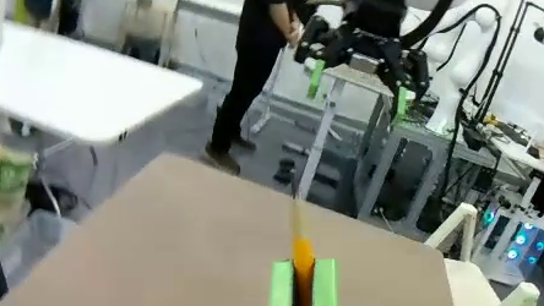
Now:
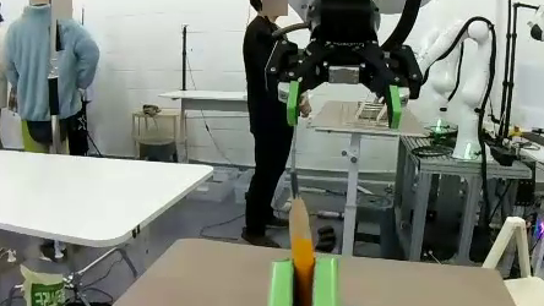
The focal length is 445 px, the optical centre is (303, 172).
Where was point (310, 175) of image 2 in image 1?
[284, 104]
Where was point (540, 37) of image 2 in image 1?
[542, 40]
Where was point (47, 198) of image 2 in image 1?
[40, 84]
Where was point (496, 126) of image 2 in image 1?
[475, 109]
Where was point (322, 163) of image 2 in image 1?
[298, 94]
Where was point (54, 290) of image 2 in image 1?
[20, 170]
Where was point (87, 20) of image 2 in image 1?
out of view
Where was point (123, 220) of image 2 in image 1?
[112, 122]
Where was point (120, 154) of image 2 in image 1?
[104, 38]
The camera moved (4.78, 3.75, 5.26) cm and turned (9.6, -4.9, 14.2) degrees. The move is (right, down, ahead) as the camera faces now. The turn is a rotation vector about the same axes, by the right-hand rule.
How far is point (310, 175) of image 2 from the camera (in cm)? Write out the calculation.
Match in image 1: (284, 104)
Lens distortion: small
Without the rotation = (284, 104) rotated by (-9.6, 4.9, -14.2) degrees = (315, 180)
Disparity in x = 315 - 310 = 5 px, too small to triangulate
Estimated depth ≈ 424.8 cm
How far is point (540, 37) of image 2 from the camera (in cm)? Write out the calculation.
Match in image 1: (542, 40)
Lens distortion: too large to triangulate
Estimated depth ≈ 241.2 cm
